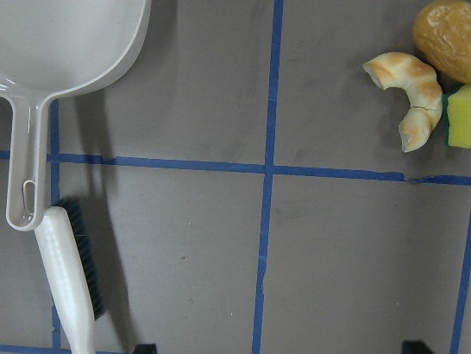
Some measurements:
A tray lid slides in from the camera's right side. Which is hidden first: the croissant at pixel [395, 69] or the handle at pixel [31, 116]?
the croissant
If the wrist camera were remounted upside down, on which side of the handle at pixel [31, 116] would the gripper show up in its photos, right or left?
left
